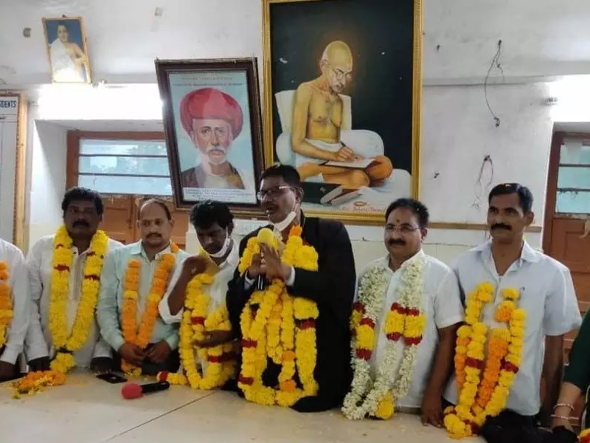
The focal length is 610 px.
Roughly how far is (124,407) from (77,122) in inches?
115

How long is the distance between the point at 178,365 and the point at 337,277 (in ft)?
3.61

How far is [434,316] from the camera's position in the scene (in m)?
2.74

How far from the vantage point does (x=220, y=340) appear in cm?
295

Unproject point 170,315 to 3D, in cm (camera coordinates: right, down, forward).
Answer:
(-65, 49, 317)

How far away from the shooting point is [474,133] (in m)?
3.89

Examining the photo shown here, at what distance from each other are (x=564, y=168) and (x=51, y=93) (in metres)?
3.88

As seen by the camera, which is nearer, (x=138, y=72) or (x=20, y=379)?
(x=20, y=379)

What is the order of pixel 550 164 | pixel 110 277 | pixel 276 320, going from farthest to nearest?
pixel 550 164
pixel 110 277
pixel 276 320

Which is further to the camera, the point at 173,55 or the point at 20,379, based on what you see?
the point at 173,55

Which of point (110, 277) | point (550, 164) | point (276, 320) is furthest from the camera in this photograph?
point (550, 164)

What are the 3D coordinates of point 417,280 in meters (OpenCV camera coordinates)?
(0.55, 0.27, 2.73)

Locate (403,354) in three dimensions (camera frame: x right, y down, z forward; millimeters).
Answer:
(485, 590, 2698)

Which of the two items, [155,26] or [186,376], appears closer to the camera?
[186,376]

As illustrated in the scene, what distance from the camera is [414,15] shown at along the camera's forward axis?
3687mm

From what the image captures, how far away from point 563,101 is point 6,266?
3409mm

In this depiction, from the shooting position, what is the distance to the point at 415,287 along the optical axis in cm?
272

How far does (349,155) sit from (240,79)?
0.94 m

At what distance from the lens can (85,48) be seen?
15.1ft

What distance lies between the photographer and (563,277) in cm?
270

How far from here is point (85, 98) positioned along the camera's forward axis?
15.6 feet

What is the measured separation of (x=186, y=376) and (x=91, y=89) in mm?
2618

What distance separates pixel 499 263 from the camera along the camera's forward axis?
2789mm
